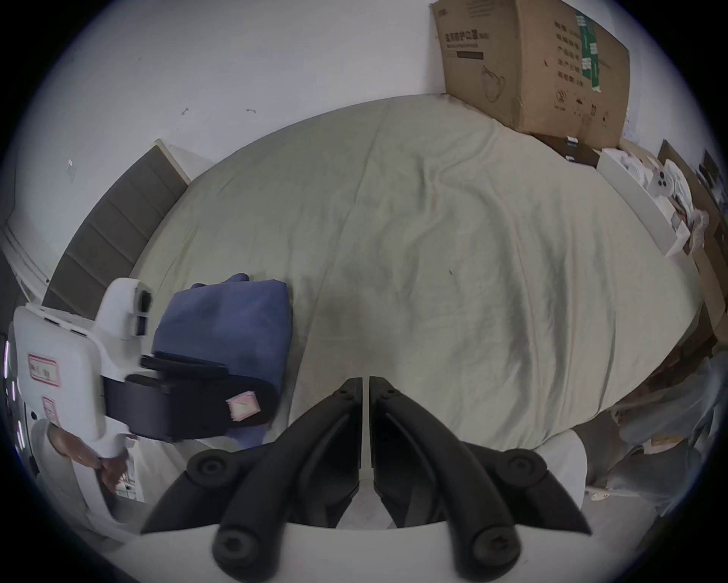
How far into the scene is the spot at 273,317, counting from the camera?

About 22.3 centimeters from the camera.

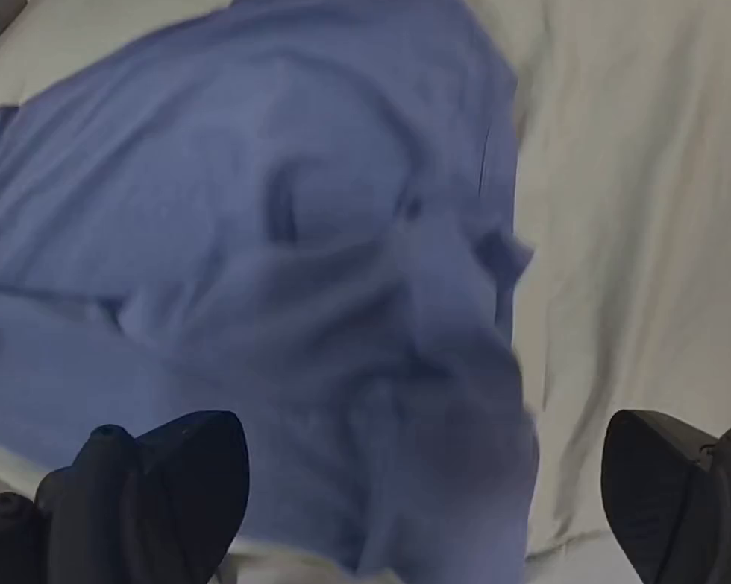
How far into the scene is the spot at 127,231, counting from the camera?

About 26.8 centimeters from the camera.

